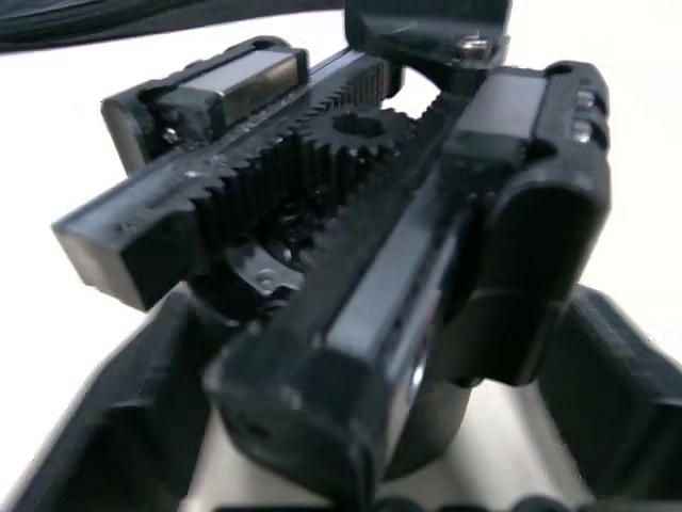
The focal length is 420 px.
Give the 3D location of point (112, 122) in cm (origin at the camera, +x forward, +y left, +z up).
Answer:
(6.9, 3.8, 2.2)

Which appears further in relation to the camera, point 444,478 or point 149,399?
point 444,478

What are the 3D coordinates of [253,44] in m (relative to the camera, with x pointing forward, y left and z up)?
(0.081, 0.017, 0.041)

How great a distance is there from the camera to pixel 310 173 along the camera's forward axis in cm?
6.8

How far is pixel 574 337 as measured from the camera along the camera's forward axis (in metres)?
0.072

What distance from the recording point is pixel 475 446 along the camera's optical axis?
0.090m

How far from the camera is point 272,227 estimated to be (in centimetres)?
6.9

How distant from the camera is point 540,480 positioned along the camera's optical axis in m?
0.084

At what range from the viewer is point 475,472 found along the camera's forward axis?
0.284 feet

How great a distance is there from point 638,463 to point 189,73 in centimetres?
9.4

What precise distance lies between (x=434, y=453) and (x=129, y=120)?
86 mm

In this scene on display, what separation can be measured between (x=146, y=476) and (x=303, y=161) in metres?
0.054

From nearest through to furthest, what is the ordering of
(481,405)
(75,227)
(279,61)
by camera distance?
(75,227), (279,61), (481,405)

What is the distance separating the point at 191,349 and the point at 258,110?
4.3 centimetres

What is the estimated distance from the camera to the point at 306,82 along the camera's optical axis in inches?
3.19

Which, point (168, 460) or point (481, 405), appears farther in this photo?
point (481, 405)

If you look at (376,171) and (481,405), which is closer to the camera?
(376,171)

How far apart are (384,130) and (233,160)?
0.082 feet

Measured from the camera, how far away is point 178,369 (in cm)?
6.8

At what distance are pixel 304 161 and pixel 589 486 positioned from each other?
0.073m

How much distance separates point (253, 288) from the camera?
0.063m

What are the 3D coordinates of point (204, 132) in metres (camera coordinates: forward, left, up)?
(0.065, 0.021, 0.019)

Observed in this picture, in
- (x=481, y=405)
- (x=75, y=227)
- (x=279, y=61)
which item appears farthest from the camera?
(x=481, y=405)
